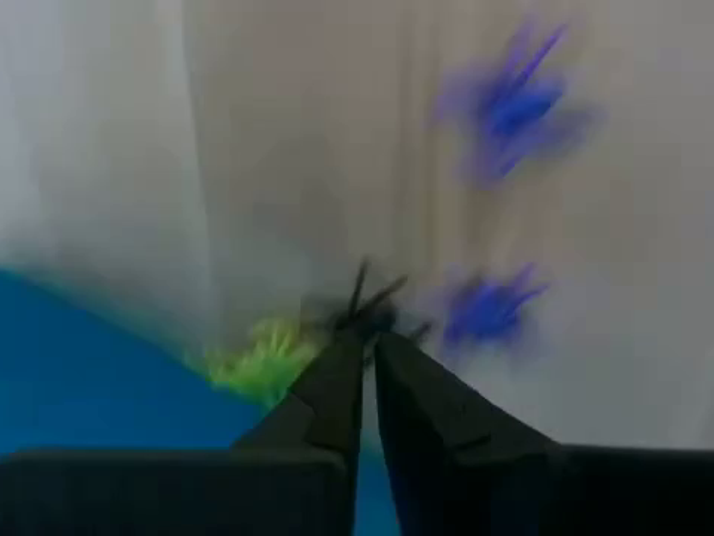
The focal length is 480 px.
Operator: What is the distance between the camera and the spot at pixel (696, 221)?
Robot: The spot at pixel (696, 221) sits about 4.4 inches away.
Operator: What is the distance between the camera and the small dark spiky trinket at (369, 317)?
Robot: The small dark spiky trinket at (369, 317) sits about 5.0 inches away.
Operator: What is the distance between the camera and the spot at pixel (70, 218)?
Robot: The spot at pixel (70, 218) sits about 4.7 inches away.
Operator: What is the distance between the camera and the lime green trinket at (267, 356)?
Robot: The lime green trinket at (267, 356) sits about 5.1 inches away.
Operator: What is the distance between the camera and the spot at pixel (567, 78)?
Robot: The spot at pixel (567, 78) sits about 4.0 inches away.
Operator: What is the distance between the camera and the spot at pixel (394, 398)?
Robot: The spot at pixel (394, 398) sits about 3.3 inches away.
